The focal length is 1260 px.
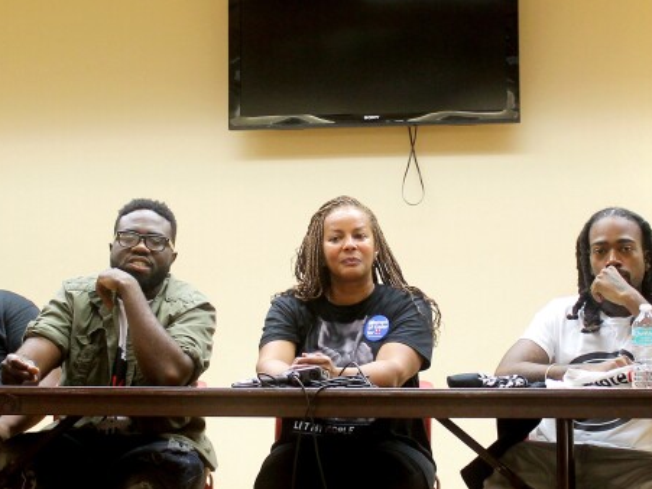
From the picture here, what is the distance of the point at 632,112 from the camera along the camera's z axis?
499cm

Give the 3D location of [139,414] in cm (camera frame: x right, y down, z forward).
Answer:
(-38, 35, 259)

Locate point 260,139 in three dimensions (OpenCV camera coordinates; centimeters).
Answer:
(-27, -43, 527)

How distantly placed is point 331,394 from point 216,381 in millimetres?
2710

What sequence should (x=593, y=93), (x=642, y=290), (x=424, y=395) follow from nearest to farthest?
(x=424, y=395) < (x=642, y=290) < (x=593, y=93)

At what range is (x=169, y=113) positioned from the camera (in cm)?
537

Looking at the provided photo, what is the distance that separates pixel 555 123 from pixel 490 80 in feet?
1.05

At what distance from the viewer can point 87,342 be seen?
3.34 metres

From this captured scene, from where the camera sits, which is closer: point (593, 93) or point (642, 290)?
point (642, 290)

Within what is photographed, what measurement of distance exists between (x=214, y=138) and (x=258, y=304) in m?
0.72

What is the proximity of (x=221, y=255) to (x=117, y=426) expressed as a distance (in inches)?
82.0

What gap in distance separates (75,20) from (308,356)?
10.2 ft

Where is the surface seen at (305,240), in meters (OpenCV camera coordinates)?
(-0.06, -0.01, 3.53)

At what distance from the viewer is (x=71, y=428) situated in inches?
126

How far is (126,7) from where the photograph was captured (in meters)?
5.46

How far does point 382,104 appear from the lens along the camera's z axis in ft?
16.7

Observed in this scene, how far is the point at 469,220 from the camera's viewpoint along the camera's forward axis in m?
5.07

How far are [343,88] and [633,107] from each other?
1.16m

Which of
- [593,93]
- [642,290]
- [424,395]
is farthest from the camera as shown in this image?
[593,93]

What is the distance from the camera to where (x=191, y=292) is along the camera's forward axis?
346 centimetres

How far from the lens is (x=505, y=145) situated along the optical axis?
16.6ft

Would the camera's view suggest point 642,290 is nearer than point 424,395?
No

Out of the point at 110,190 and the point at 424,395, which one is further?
the point at 110,190
